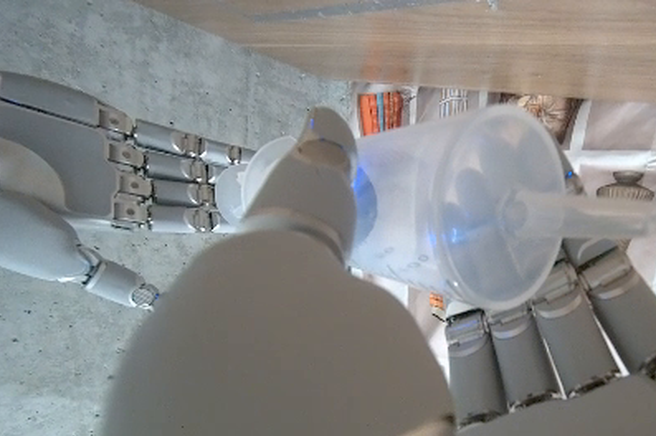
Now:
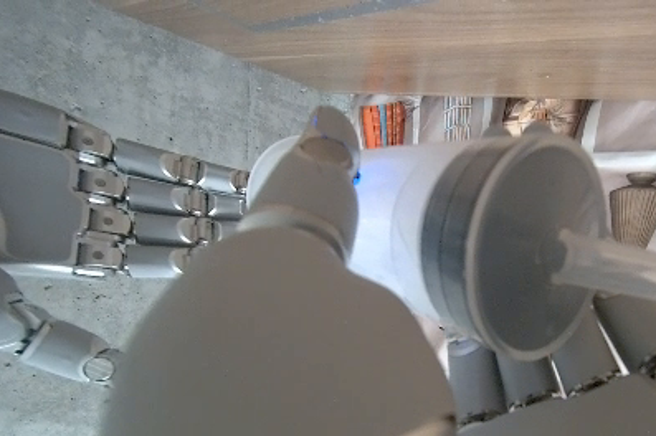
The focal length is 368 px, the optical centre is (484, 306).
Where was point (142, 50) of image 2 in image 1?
[143, 34]
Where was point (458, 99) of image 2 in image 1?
[454, 92]
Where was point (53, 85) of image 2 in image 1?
[57, 68]
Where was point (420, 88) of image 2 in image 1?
[417, 79]
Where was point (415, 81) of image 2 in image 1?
[412, 73]
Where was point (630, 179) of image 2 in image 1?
[616, 177]
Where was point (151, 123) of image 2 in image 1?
[152, 107]
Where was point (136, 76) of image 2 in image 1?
[137, 61]
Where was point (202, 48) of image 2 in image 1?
[202, 33]
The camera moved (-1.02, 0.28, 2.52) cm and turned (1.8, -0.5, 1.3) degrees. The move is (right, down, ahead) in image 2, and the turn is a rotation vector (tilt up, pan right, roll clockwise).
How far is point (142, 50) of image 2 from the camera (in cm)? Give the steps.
In image 1: (143, 34)
Lens distortion: small, but non-square pixels can throw off triangulation
Depth ≈ 57.2 cm
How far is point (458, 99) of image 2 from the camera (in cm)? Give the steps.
In image 1: (454, 92)
Lens distortion: small, but non-square pixels can throw off triangulation
Depth ≈ 64.7 cm
